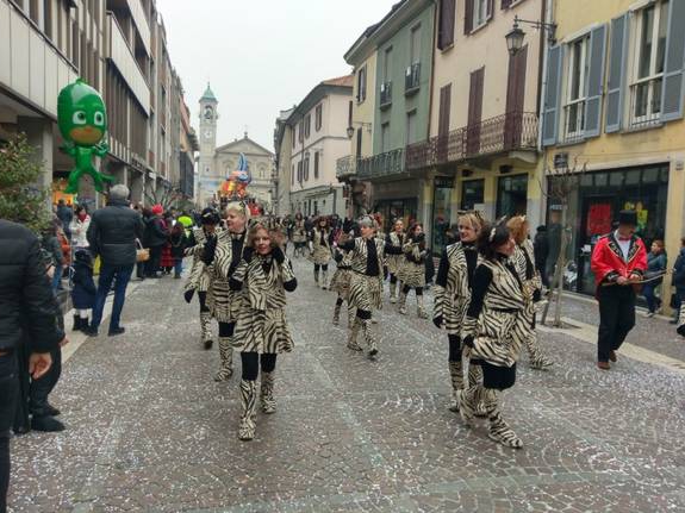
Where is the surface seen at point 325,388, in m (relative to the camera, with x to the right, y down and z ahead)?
(-0.16, 1.28, 5.72)

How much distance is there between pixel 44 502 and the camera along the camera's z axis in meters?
3.41

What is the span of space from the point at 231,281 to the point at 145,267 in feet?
35.9

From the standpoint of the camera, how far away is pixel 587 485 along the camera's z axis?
3792mm

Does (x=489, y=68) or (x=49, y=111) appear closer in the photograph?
(x=49, y=111)

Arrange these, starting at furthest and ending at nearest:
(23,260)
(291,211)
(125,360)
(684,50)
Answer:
(291,211) → (684,50) → (125,360) → (23,260)

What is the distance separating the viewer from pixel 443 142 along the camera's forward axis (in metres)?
20.5

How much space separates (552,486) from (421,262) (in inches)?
275

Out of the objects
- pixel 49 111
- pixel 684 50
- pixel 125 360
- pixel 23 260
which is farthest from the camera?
pixel 49 111

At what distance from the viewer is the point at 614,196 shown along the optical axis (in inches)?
508

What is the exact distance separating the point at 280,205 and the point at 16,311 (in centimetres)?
6141

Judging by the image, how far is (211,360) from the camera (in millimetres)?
6739

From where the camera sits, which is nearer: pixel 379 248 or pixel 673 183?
pixel 379 248

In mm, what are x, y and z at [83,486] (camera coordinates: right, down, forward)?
(-1586, 1411, 3622)

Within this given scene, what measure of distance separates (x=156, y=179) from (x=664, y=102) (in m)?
33.2

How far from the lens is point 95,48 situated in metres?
19.5

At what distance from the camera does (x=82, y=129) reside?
10.9 m

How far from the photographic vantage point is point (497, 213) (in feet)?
59.6

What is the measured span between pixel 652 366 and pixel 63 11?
15.9 m

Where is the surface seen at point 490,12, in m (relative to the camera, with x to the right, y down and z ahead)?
(4.58, -7.57, 18.27)

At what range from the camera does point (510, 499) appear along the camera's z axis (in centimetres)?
357

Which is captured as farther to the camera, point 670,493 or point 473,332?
point 473,332

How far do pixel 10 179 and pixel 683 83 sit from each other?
11046 mm
